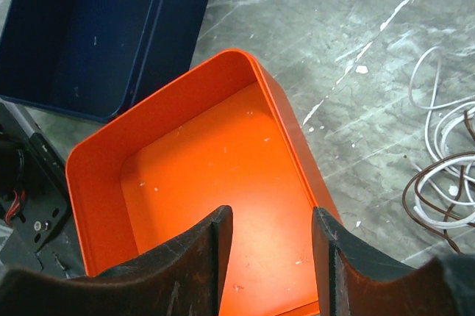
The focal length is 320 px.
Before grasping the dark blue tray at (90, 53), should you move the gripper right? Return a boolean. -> false
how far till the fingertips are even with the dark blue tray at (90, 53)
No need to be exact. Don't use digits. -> twenty-five centimetres
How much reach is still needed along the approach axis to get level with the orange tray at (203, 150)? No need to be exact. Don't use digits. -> twelve centimetres
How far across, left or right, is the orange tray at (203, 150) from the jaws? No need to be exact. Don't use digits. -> left: seven centimetres
